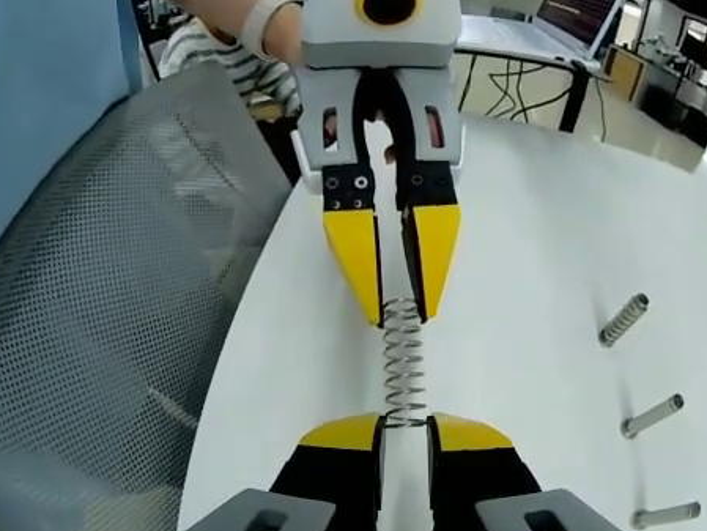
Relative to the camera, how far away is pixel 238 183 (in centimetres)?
30.4

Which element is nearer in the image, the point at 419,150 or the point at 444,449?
the point at 444,449

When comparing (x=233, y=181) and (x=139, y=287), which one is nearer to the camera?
(x=139, y=287)

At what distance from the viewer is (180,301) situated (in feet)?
0.79

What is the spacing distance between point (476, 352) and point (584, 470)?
120 mm

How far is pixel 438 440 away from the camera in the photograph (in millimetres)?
88

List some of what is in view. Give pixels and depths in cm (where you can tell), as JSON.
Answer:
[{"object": "mesh chair", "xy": [87, 360]}, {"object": "spring", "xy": [403, 360], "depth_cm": 13.9}]

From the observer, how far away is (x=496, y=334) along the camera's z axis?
0.23 metres

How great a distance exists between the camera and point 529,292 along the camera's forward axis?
252 mm

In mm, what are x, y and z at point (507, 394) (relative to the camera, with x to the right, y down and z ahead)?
(103, 88, 197)

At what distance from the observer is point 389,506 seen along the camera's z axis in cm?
15.7

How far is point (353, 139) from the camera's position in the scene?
14.6 cm

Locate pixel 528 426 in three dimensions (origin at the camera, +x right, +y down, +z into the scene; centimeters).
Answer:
(11.2, 10.7, 18.0)

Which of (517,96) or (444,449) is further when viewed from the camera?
(517,96)

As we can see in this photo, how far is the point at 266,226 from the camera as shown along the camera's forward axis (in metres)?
0.33

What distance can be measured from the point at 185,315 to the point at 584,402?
310 millimetres

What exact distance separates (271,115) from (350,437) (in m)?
1.08
